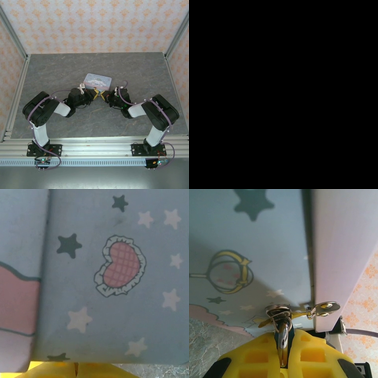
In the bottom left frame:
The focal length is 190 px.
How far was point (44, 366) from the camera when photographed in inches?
2.91

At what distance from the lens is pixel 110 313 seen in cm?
5.7

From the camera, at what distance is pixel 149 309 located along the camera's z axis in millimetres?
60

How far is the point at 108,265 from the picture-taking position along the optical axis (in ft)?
0.191

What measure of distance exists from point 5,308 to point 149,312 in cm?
4.2

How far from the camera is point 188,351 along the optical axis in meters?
0.062

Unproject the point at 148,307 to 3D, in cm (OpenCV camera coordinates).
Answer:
(1.6, 0.7, 6.0)

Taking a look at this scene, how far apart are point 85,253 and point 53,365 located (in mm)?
47

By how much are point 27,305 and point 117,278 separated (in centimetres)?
2.7

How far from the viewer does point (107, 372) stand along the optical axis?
7.2cm

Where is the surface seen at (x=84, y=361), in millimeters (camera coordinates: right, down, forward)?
(-3, 25, 61)

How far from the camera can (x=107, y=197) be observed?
0.197 ft

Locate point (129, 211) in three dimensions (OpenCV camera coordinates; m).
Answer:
(0.011, -0.022, 0.061)

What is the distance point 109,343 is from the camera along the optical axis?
0.190ft

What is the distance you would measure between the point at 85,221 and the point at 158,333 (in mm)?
40

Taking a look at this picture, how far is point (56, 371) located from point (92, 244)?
49 mm

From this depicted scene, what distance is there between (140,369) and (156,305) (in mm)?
143

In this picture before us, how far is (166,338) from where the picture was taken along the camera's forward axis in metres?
0.060
